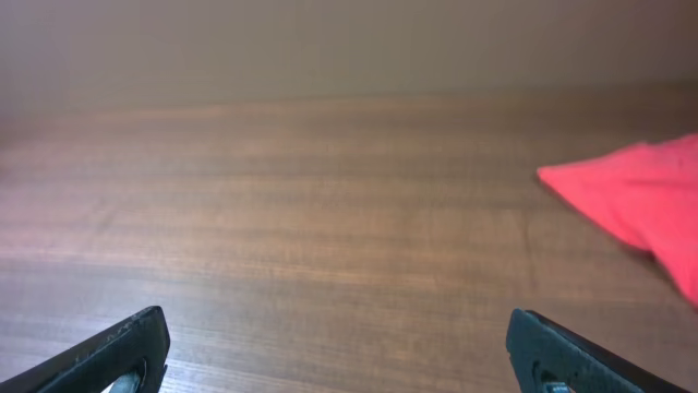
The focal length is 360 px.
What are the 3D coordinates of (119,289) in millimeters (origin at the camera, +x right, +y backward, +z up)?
(-202, -313, -84)

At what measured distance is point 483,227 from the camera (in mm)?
320

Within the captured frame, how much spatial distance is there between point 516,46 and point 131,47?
62.3 cm

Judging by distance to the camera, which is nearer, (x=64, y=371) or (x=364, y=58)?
(x=64, y=371)

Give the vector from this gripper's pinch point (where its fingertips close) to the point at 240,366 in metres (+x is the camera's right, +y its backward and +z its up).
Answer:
(-0.073, -0.149, -0.083)

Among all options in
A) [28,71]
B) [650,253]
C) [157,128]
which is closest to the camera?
[650,253]

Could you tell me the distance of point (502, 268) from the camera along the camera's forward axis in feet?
0.927

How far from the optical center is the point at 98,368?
0.222ft

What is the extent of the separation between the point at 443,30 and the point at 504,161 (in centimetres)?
22.3

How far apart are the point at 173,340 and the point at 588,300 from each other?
1.006 ft

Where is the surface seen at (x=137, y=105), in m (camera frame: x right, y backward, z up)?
(-0.404, -0.683, 0.175)

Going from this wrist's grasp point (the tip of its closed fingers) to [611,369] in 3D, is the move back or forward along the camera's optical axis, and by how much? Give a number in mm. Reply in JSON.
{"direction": "back", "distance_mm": 32}

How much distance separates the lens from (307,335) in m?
0.257

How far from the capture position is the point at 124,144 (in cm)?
56.1

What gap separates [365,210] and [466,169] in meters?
0.126

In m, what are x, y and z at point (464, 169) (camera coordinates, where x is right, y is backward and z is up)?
(0.132, -0.394, 0.029)

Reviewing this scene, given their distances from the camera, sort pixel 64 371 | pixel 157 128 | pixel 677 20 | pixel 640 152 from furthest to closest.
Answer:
pixel 157 128 > pixel 677 20 > pixel 640 152 > pixel 64 371

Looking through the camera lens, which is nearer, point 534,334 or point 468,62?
point 534,334

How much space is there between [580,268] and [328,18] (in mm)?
450

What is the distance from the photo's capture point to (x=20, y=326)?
295mm

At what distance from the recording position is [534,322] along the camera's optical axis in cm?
8.4

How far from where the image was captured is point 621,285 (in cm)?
25.7

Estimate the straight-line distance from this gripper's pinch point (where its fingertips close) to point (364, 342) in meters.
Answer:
0.167

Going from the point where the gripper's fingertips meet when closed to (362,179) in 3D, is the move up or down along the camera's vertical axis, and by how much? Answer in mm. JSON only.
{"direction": "up", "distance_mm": 53}

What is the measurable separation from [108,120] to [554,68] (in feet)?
2.495

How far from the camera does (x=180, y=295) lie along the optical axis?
11.82 inches

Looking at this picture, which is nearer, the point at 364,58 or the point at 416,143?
the point at 416,143
